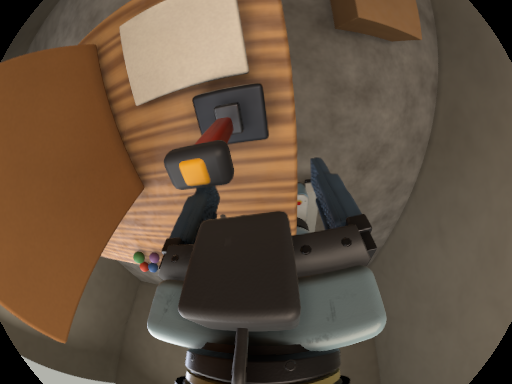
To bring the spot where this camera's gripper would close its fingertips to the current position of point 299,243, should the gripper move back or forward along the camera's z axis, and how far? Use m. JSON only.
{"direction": "back", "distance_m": 0.089}

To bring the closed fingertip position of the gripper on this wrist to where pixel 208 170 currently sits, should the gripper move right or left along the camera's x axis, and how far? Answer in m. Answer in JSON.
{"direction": "left", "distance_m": 0.040}

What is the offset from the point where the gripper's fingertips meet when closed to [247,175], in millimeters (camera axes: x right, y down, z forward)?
(-26, -27, 246)

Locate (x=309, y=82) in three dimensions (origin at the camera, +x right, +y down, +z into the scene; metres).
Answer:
(0.320, -0.654, 0.855)

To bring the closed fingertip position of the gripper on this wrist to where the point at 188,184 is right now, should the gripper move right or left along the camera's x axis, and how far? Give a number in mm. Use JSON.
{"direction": "left", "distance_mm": 59}

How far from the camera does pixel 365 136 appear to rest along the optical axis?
103.6cm

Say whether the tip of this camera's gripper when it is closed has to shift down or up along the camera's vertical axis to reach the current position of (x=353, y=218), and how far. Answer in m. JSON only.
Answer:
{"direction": "down", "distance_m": 0.026}

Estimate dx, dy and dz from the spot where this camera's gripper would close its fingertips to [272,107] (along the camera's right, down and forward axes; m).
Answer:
(0.026, -0.152, 0.149)

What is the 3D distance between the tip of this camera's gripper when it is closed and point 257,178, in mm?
252

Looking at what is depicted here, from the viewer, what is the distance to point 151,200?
462mm

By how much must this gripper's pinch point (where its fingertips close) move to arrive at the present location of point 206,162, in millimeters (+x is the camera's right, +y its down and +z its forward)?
(-41, -9, -39)

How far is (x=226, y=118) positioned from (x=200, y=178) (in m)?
0.121

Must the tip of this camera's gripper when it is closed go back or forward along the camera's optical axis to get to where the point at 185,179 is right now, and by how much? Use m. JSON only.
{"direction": "back", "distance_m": 0.032}

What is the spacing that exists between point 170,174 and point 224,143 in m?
0.050

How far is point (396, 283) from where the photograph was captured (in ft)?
4.807

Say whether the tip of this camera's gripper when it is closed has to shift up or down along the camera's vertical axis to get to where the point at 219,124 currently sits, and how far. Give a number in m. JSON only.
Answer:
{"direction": "up", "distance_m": 0.066}

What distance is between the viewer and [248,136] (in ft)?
0.934

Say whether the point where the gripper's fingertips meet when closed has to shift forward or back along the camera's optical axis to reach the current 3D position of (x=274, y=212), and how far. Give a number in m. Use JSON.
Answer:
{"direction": "back", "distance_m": 0.102}

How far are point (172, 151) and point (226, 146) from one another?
0.044 meters

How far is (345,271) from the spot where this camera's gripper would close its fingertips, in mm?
115
